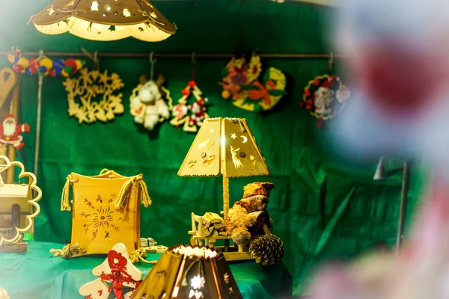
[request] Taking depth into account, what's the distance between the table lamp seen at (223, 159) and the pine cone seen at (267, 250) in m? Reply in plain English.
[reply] Just about 0.21 m.
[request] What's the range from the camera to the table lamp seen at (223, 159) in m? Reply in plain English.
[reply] It's roughly 1.67 m from the lens.
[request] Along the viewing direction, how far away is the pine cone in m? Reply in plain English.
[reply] Roughly 1.65 m.
